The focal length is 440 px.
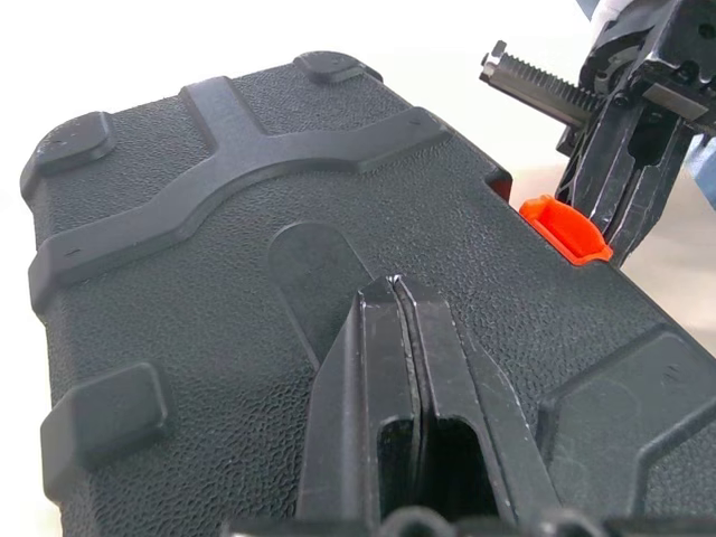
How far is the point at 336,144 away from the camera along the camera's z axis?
0.140 meters

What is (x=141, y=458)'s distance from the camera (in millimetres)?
87

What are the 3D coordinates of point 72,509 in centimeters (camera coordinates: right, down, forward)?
(-5.6, 4.7, 8.5)

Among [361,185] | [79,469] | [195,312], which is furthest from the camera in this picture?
[361,185]

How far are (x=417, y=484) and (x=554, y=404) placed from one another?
4.2 cm

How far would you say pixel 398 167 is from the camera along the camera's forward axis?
137 millimetres

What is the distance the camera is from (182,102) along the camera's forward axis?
0.164m

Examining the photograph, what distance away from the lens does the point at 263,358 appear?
98 millimetres

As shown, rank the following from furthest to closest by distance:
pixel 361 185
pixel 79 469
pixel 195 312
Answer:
pixel 361 185, pixel 195 312, pixel 79 469

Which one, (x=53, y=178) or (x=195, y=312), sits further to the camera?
(x=53, y=178)

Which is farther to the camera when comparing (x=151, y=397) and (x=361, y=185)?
(x=361, y=185)

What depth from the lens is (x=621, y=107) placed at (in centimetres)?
13.7

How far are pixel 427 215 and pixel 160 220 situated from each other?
0.245ft

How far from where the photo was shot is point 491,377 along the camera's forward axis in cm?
6.6

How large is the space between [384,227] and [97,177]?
94 millimetres

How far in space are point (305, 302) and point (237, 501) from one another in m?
0.045

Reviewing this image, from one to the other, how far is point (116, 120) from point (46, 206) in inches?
1.64

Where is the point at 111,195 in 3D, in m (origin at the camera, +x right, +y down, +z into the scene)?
(-0.076, -0.023, 0.134)

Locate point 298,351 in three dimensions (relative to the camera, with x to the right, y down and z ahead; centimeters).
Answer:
(-1.3, 1.8, 9.9)

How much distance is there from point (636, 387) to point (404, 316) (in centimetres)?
5.4

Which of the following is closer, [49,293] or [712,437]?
[712,437]

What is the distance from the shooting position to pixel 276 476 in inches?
3.26

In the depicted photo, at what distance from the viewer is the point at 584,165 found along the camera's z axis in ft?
0.441
